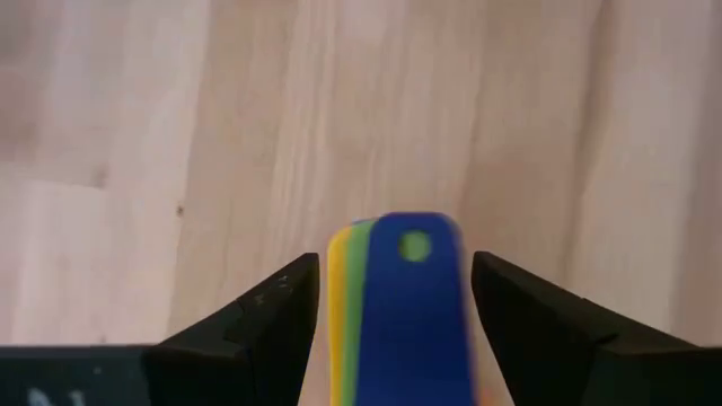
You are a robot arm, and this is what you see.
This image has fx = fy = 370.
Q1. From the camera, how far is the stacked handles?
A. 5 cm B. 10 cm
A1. B

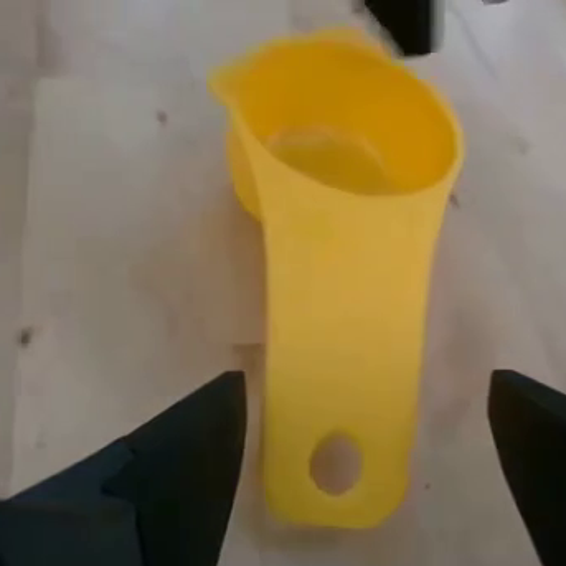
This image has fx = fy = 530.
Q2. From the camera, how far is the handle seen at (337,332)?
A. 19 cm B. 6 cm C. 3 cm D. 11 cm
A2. D

